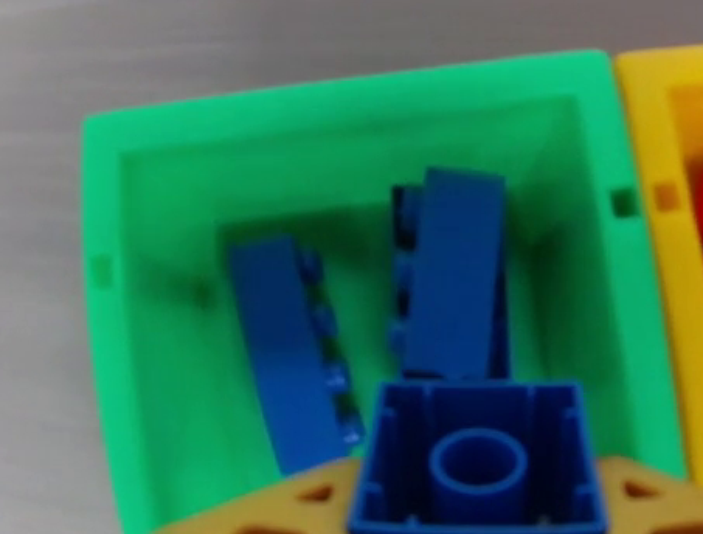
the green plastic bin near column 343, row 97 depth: 13.2 centimeters
